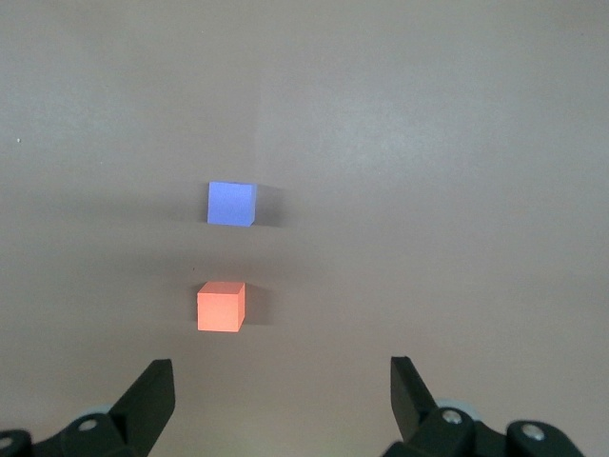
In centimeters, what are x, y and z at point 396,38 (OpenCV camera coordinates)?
(13.1, -28.1, 53.6)

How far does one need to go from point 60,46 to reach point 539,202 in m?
0.77

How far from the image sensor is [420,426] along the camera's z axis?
0.364 ft

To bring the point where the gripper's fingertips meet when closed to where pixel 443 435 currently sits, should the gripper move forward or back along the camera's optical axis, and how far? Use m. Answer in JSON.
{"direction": "back", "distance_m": 0.067}

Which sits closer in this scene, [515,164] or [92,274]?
[515,164]

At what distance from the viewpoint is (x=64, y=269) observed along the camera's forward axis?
1.994 ft

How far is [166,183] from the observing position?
1.901ft

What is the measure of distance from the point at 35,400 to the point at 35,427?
0.05m

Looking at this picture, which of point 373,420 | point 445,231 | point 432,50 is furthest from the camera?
point 373,420

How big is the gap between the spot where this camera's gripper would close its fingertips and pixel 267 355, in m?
0.50

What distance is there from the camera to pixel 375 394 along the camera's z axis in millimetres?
643

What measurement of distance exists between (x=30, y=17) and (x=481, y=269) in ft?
2.58

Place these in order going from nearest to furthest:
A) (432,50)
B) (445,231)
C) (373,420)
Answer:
(432,50) → (445,231) → (373,420)

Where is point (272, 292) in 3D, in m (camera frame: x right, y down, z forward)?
(-0.057, 0.104, 0.611)

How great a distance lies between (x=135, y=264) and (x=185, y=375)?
21.3cm

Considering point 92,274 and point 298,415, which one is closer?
point 92,274

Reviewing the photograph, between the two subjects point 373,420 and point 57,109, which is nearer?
point 57,109

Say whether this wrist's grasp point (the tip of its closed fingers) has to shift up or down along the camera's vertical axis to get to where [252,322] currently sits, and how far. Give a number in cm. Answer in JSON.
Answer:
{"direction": "down", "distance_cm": 9.6}

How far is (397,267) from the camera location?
0.60m

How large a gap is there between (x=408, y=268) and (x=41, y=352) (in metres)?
0.65

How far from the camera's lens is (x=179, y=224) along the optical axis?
1.940 ft

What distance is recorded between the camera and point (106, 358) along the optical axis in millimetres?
637

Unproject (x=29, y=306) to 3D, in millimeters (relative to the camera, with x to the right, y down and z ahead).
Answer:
(-472, 129, 620)

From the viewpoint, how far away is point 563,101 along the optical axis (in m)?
0.55

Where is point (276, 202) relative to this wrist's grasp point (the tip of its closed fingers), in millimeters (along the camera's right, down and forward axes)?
(-37, -103, 420)

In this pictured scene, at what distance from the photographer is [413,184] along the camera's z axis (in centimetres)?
57.5

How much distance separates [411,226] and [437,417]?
0.50 meters
